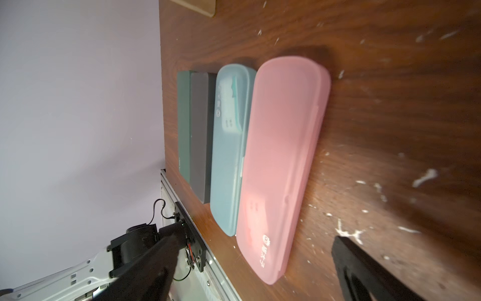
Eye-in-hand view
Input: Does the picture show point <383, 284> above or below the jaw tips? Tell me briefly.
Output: In the picture, point <383, 284> is below the jaw tips.
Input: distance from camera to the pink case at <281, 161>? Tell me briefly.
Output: 157 mm.
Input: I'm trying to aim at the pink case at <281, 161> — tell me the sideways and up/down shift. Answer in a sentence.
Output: It needs 29 mm right and 10 mm up.
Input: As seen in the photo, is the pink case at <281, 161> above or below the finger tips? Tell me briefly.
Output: The pink case at <281, 161> appears above the finger tips in the photo.
